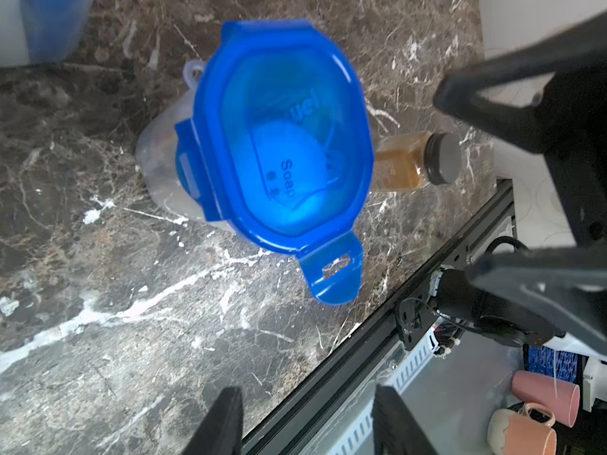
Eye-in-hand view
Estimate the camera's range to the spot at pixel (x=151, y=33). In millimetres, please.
223mm.
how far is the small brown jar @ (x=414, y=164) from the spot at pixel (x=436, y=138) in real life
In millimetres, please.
Looks like 27mm.
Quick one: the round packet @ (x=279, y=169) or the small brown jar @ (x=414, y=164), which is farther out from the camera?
Looks like the small brown jar.
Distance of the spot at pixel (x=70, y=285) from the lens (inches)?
The camera is 8.1in from the spot at pixel (x=70, y=285).
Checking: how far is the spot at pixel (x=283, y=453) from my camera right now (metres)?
The depth is 0.323m.
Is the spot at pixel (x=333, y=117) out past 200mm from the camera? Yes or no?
No.
